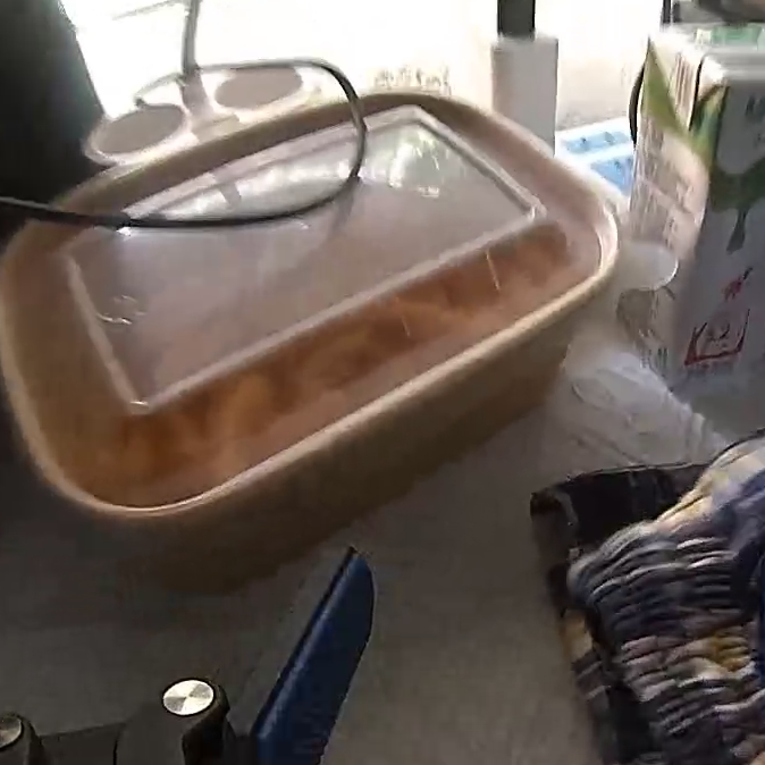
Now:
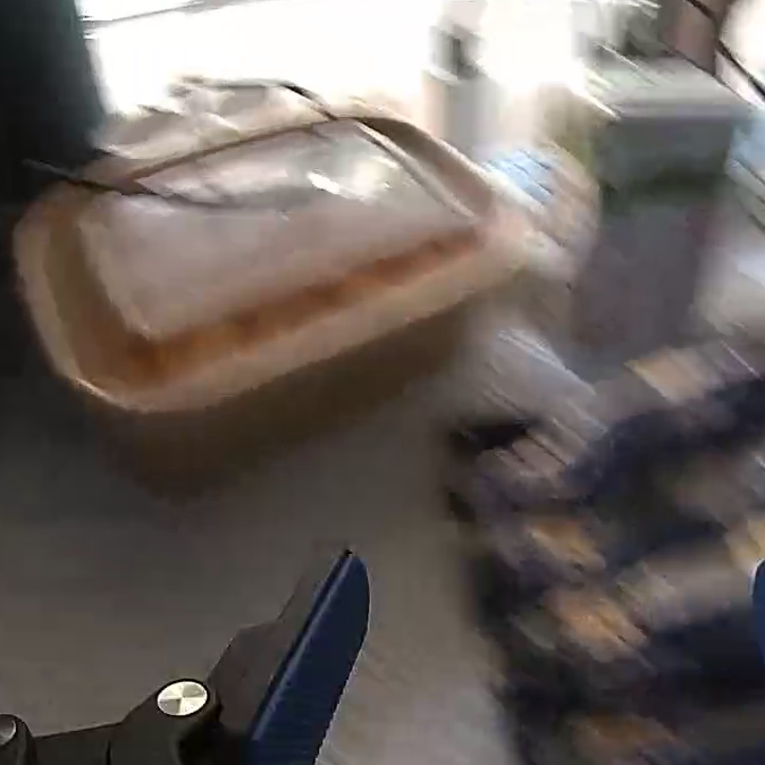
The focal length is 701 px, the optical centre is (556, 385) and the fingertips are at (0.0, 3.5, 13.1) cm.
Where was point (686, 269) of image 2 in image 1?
out of view
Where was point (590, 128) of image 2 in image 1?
[692, 97]
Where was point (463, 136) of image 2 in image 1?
[527, 113]
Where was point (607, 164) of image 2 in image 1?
[714, 139]
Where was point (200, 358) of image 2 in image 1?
[222, 429]
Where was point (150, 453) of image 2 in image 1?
[172, 543]
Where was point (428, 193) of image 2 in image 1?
[497, 189]
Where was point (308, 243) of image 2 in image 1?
[352, 265]
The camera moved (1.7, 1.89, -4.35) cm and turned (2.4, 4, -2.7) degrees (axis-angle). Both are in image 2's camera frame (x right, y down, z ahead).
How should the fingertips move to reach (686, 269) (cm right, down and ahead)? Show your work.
Same point in image 1: out of view, so can't triangulate
Depth ≈ 26.1 cm
Right of the camera = (x - centre x) · depth / focal length = (686 - 556) · 26.1 / 701 = 4.8 cm
Down from the camera = (y - centre y) · depth / focal length = (269 - 385) · 26.1 / 701 = -4.3 cm
Offset = (right, down, depth) - fingertips = (4.8, -4.3, 26.1) - (0.0, 3.5, 13.1) = (4.8, -7.8, 13.0) cm
Is that point where the fingertips would close? no
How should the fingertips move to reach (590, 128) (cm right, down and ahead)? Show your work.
Same point in image 1: (692, 97)
Lens distortion: too large to triangulate
Depth ≈ 21.3 cm
Right of the camera ≈ 1.1 cm
Down from the camera ≈ -8.2 cm
Offset = (right, down, depth) - fingertips = (1.1, -8.2, 21.3) - (0.0, 3.5, 13.1) = (1.1, -11.7, 8.2) cm
Is that point where the fingertips would close? no
